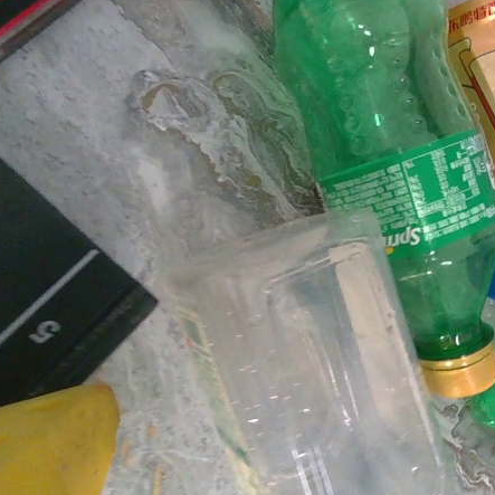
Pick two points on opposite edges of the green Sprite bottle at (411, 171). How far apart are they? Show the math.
Real span ~ 5.7 cm
Edge pixels: (323, 198), (487, 149)
Span in the image = sqrt((487 - 323)**2 + (198 - 149)**2) = 171 px
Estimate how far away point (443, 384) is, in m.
0.162
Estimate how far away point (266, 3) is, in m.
0.173
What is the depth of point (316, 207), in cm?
18.0
